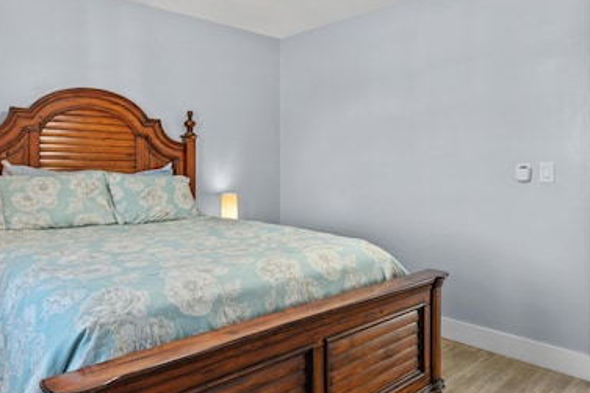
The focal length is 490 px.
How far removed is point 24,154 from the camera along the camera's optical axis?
3.22 metres

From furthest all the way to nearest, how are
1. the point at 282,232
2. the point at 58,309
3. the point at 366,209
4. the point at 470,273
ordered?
1. the point at 366,209
2. the point at 470,273
3. the point at 282,232
4. the point at 58,309

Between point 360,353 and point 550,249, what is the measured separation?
1.68 meters

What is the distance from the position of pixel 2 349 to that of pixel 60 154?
1967 mm

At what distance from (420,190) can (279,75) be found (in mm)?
1984

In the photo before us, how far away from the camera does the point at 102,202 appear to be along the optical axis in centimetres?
313

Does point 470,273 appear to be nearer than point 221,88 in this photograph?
Yes

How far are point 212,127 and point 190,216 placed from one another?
1.14 m

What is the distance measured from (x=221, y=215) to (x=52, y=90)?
1.68 meters

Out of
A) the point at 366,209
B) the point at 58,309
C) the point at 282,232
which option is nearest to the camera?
the point at 58,309

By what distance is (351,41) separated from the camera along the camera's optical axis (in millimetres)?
4129

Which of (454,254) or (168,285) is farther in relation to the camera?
(454,254)

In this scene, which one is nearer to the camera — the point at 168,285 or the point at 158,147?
the point at 168,285

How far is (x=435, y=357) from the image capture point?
93.2 inches

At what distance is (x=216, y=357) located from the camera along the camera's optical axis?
4.92ft

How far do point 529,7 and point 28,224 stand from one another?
3318 mm

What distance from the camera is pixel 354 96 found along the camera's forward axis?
13.5 feet

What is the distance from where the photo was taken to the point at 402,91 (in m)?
3.76

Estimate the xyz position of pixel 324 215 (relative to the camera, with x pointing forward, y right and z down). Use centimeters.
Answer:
(447, 26, 16)

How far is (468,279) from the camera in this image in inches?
136

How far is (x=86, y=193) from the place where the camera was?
3082mm

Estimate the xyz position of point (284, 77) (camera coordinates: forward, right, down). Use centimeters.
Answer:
(483, -12, -120)

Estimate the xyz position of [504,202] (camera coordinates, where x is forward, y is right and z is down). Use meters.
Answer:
(3.24, 1.36, 0.03)
